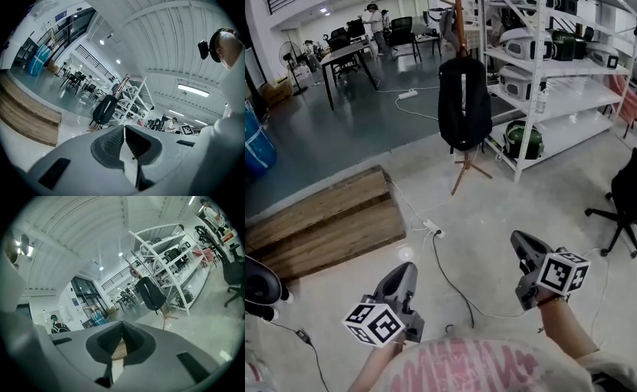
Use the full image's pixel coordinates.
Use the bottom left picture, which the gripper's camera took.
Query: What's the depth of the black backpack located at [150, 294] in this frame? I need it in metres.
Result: The depth is 0.866 metres.
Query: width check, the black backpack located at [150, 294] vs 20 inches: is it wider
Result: no
